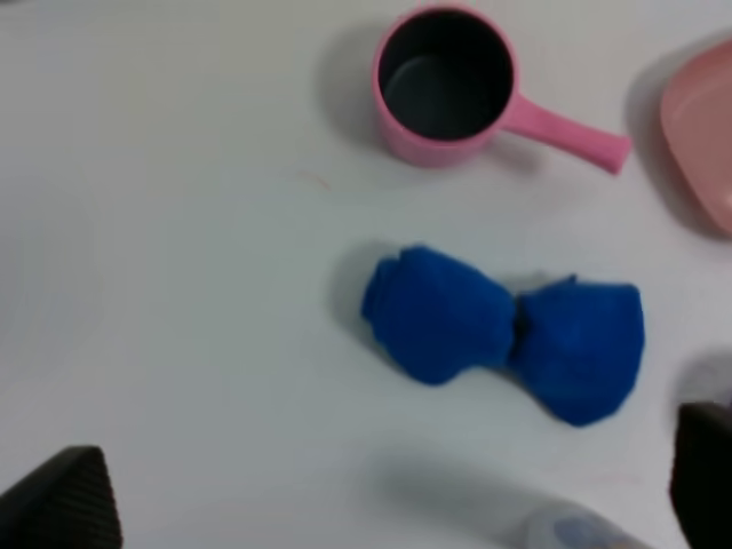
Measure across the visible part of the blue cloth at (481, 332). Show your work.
Real size ≈ 16.5 cm
Opposite edges: (362, 310), (640, 362)
Size in the image = sqrt((640 - 362)^2 + (362 - 310)^2) = 283 px
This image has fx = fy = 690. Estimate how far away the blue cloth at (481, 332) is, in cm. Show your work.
Depth = focal length * real size / size in the image = 690 * 16.5 / 283 = 40.2 cm
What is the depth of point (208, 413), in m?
0.45
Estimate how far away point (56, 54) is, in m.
0.48
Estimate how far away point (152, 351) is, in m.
0.45
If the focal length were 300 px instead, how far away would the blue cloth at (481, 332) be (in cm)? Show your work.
Depth = focal length * real size / size in the image = 300 * 16.5 / 283 = 17.5 cm
